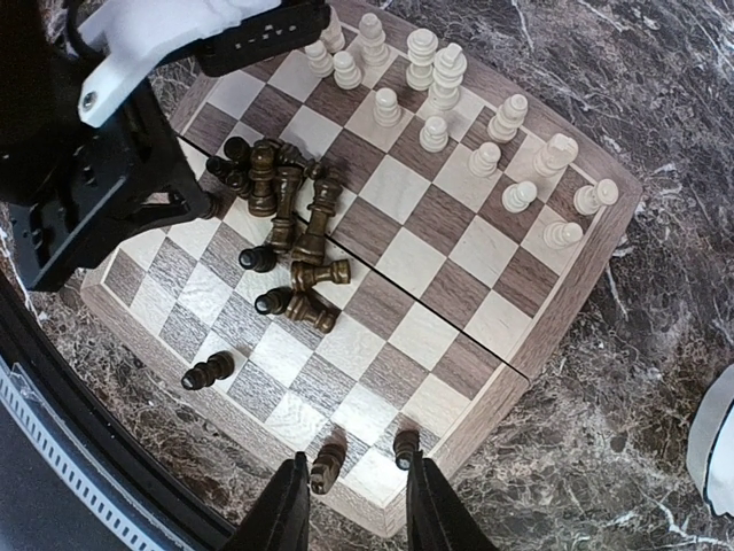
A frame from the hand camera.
* **L/R of the board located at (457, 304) w.r.t. gripper:** right
* **the board depth value (centimeters):** 21.4
* **TCP approach offset of the dark pawn located at (202, 375) (centimeters):** 9.4
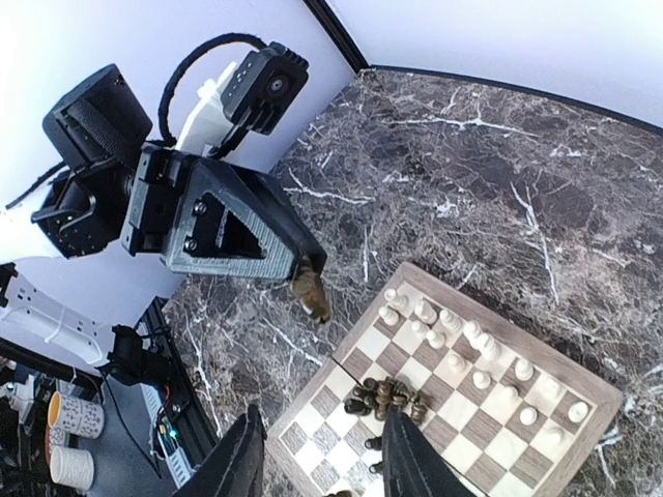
* **L/R of the board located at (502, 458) w.r.t. gripper:** right
* **the board depth value (centimeters):** 25.1
* **TCP approach offset of the pawn located at (390, 316) (centimeters):** 24.5
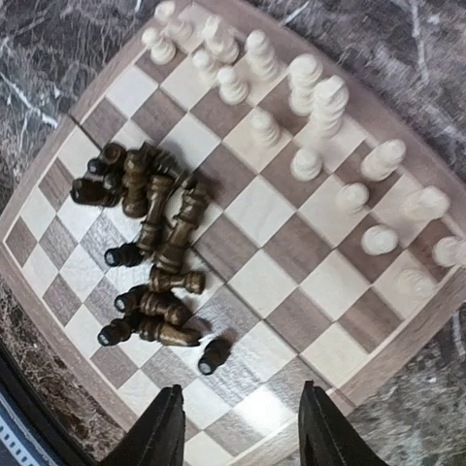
* **L/R of the dark pawn located at (217, 349) w.r.t. gripper:** left
* **the dark pawn located at (217, 349) depth value (centimeters):** 18.8
* **TCP approach offset of the board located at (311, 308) (centimeters):** 8.8
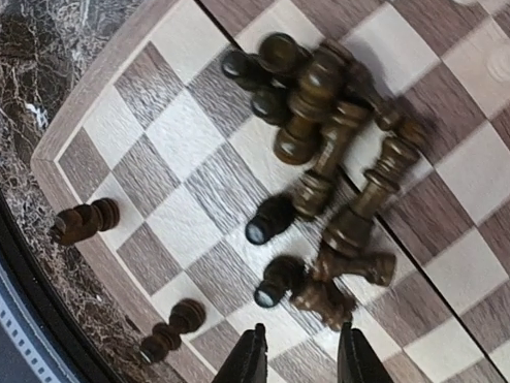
* **L/R of the dark pawn located at (275, 215) w.r.t. gripper:** left
* **the dark pawn located at (275, 215) depth value (centimeters):** 13.2
